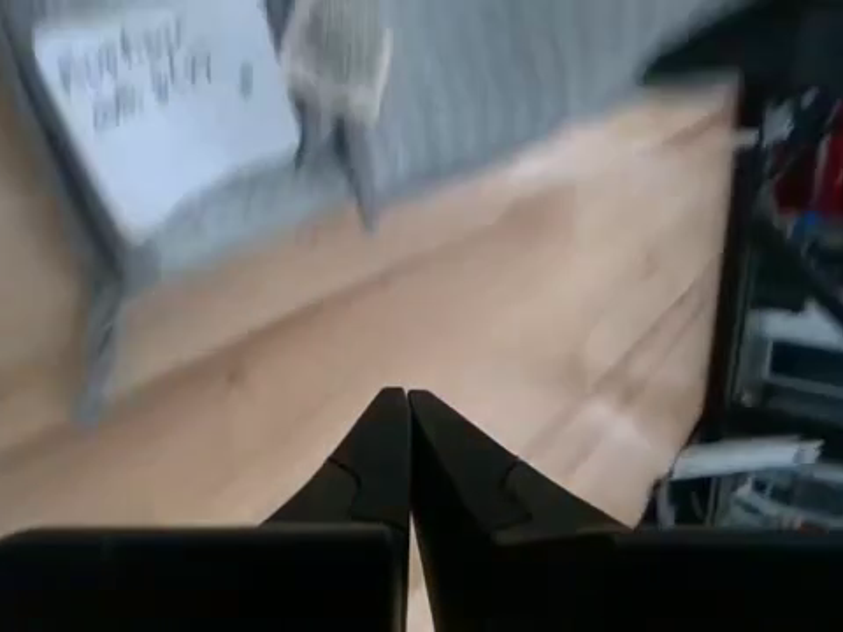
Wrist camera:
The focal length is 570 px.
<question>up/down in my cam frame to face the white handwritten paper tag at (x=165, y=88)</question>
<answer>up</answer>
<question>How far ahead of the fingertips, in the direction they point, is the white handwritten paper tag at (x=165, y=88) (centimetres)? A rough figure will do. Number only.</question>
<answer>3</answer>
<question>distance left right from fingers to the white handwritten paper tag at (x=165, y=88) (centimetres)? A rough figure will do. Number only. Count right as positive.</question>
<answer>-5</answer>
